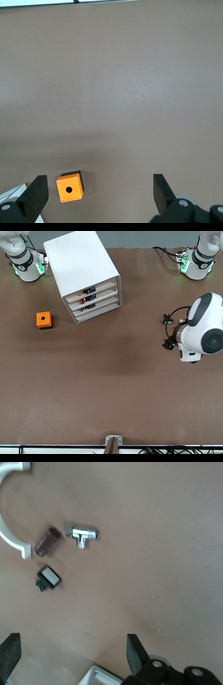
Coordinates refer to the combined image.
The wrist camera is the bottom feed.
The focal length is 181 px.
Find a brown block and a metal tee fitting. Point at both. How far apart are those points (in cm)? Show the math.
Brown block: at (47, 541), depth ≈ 35.1 cm
Metal tee fitting: at (82, 534), depth ≈ 32.7 cm
Gap in the image plane ≈ 6.9 cm
Depth gap = 35.1 - 32.7 = 2.4 cm
Distance = √(gap in the image plane² + depth gap²) = √(6.9² + 2.4²) = 7.3 cm
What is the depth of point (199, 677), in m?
0.091
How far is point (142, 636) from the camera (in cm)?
40.9
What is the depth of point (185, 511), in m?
0.274
